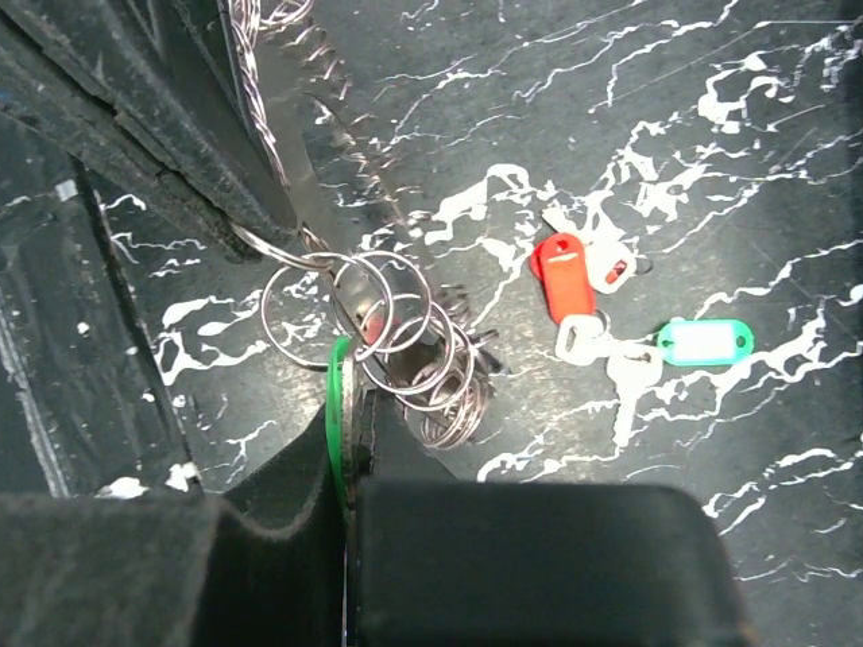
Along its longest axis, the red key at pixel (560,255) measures 4.0cm.
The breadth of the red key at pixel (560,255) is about 2.2cm.
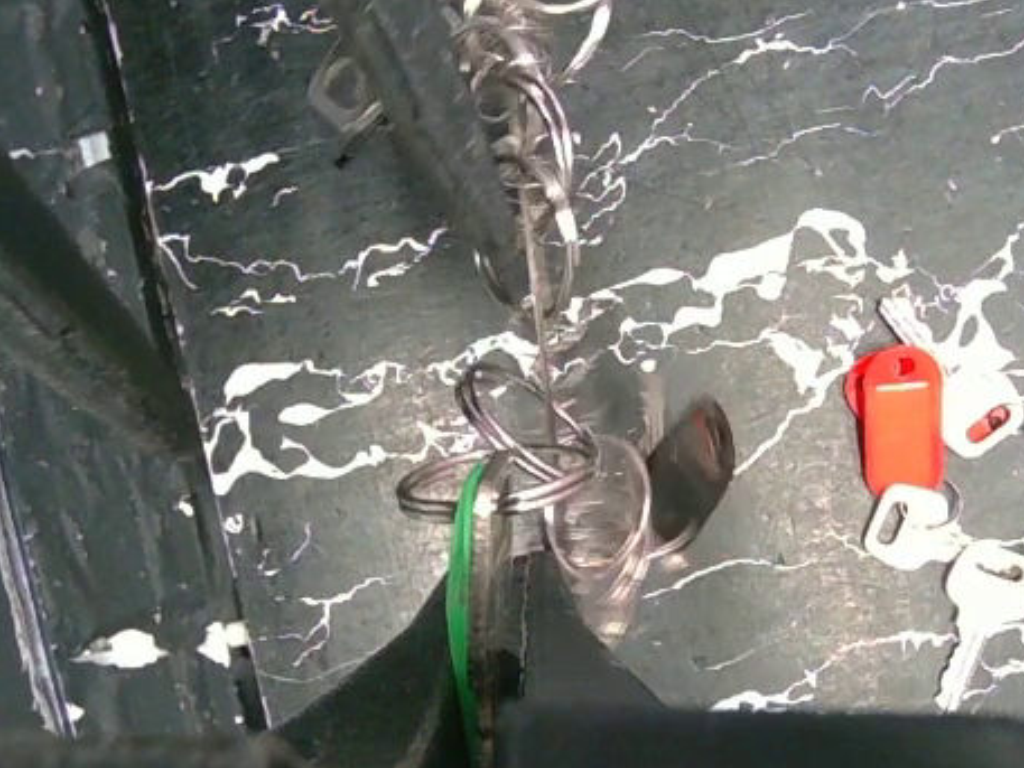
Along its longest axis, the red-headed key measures 4.0cm.
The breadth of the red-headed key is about 2.2cm.
